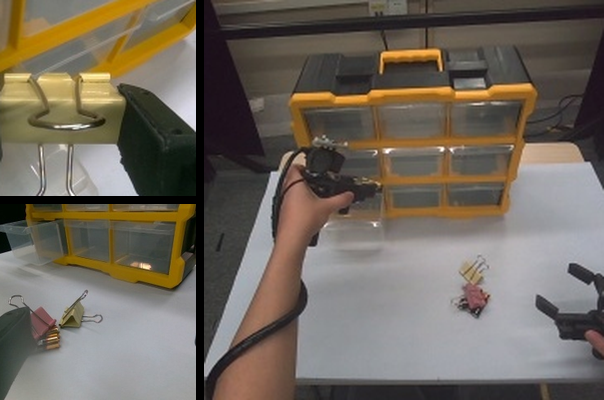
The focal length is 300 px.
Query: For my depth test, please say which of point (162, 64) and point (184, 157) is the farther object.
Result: Point (162, 64) is the more distant one.
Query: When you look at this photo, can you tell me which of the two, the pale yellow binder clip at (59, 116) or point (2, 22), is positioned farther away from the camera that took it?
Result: Point (2, 22), I'd say.
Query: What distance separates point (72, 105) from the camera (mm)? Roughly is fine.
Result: That's 96 millimeters.
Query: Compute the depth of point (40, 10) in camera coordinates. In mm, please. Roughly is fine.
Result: About 166 millimeters.
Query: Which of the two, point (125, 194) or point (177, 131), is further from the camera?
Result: Point (125, 194).
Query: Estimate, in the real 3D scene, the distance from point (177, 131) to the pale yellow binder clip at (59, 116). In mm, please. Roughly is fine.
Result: The distance is about 36 millimeters.
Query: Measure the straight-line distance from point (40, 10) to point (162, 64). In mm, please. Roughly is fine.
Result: My estimate is 229 millimeters.
